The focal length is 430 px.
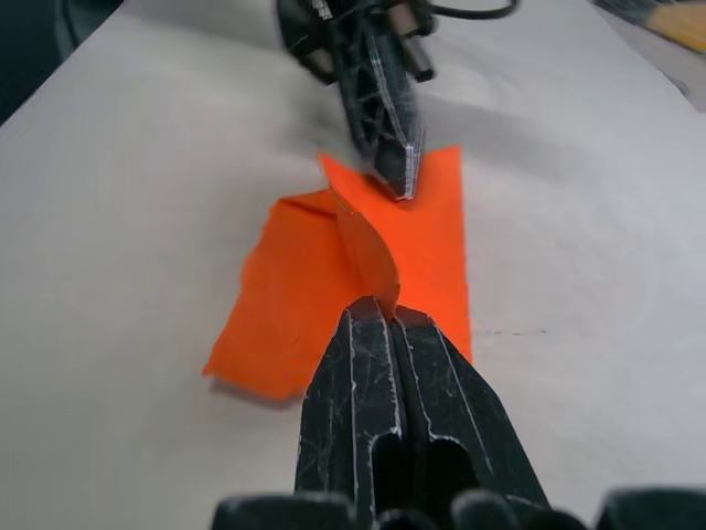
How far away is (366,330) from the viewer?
3.03 inches

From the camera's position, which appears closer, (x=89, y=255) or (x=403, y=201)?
(x=89, y=255)

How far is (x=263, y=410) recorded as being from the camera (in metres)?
0.111

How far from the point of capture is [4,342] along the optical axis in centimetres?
10.5

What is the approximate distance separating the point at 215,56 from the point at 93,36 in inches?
2.06

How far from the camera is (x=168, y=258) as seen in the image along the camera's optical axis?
0.131 metres

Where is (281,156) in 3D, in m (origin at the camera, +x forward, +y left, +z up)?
(0.175, 0.029, 0.043)

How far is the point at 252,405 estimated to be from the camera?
0.111 meters

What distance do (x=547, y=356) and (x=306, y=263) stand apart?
82 millimetres

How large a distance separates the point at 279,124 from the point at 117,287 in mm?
100

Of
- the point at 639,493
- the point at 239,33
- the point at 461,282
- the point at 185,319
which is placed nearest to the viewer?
the point at 639,493

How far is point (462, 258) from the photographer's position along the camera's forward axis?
0.158 m

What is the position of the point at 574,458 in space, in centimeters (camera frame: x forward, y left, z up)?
(11.5, -5.9, -5.3)

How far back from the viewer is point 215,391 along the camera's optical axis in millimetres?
111

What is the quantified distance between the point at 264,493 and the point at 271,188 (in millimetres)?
103

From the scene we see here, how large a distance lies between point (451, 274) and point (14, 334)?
0.129 meters

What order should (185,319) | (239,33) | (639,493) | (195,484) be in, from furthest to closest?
(239,33)
(185,319)
(195,484)
(639,493)

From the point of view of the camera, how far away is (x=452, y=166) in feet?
0.618

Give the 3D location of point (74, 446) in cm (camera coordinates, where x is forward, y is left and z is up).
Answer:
(9.5, 6.2, -4.1)

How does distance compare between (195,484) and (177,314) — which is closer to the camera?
(195,484)

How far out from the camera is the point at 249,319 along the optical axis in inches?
4.93

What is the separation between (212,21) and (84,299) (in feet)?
0.566

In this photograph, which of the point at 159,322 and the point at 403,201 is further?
the point at 403,201
